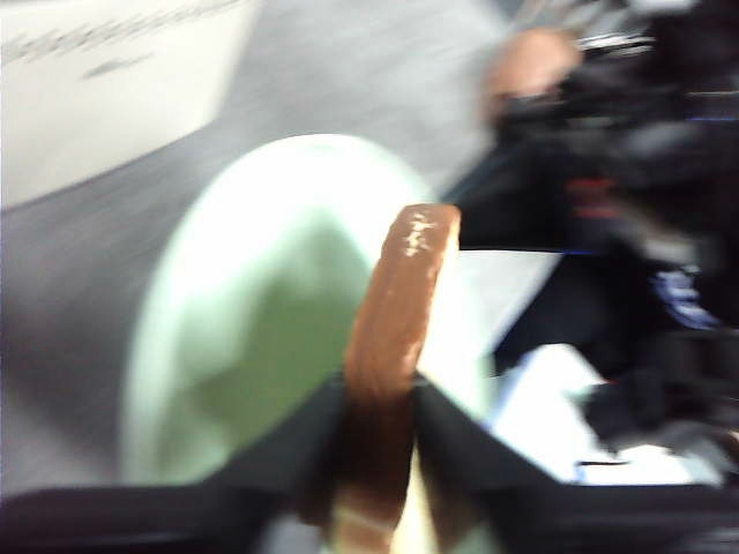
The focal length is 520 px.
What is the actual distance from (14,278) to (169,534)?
1.056 ft

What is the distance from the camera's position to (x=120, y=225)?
0.355 m

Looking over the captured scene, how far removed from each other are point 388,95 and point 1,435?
18.17 inches

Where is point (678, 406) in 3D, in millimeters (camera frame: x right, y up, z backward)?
(240, -103, -421)

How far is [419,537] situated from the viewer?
0.118 m

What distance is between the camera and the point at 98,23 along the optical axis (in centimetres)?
23.8

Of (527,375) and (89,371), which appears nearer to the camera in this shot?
(89,371)

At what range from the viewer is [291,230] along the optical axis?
220 mm

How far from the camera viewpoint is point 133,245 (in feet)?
1.157

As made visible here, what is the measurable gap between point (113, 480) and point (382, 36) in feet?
1.767

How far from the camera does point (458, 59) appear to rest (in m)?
0.687

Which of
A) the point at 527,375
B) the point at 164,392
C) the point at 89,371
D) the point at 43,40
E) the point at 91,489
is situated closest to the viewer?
the point at 91,489

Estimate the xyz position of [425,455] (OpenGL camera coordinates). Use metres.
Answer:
(0.009, -0.034, -0.101)

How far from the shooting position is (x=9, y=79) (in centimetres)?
22.9

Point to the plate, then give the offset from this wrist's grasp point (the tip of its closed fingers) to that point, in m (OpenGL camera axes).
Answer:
[255,300], offset (-0.049, 0.018, -0.076)

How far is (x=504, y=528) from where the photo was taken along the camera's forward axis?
0.198ft

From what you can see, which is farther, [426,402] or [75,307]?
[75,307]

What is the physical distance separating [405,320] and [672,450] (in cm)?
43.1
